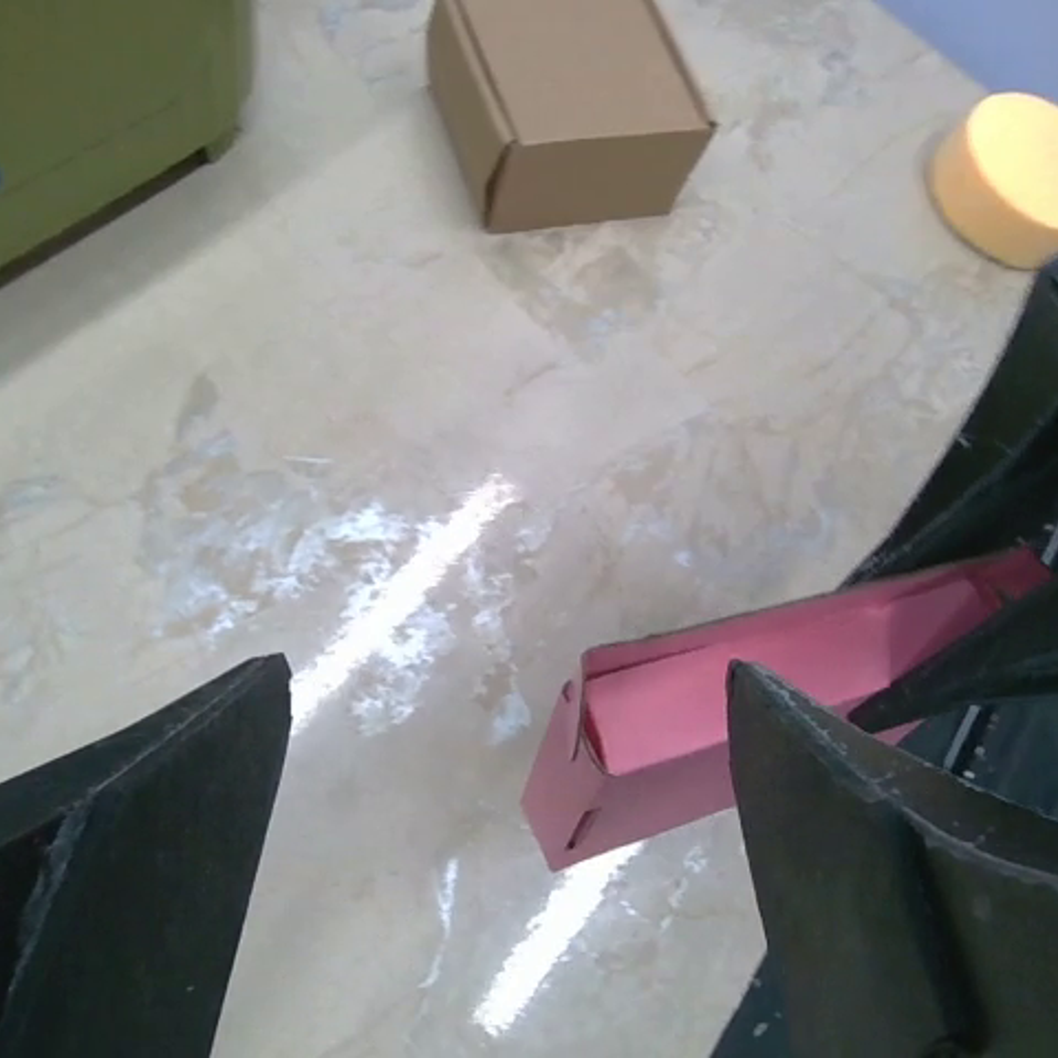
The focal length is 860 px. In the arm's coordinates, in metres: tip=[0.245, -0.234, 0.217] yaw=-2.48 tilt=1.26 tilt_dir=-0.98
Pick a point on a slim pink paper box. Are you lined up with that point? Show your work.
Slim pink paper box: at (633, 754)
Going straight down, the gripper lands at: (408, 804)
Offset right in the image ~ 0.040 m
Offset up in the image ~ -0.004 m
Image right, in the arm's axes = (cos(yaw), sin(yaw)) = (cos(-2.48), sin(-2.48)) = (-0.789, -0.614)
Image up, in the arm's axes = (-sin(yaw), cos(yaw)) = (0.614, -0.789)
Move = offset right * image right + offset up * image up = 0.040 * (-0.789, -0.614) + (-0.004) * (0.614, -0.789) = (-0.034, -0.021) m
Target = tip + move = (0.245, -0.234) + (-0.034, -0.021) = (0.211, -0.255) m
Length of the move = sqrt((-0.034)**2 + (-0.021)**2) = 0.040 m
Lined up (within 0.02 m)? 0.040 >= 0.02, so no
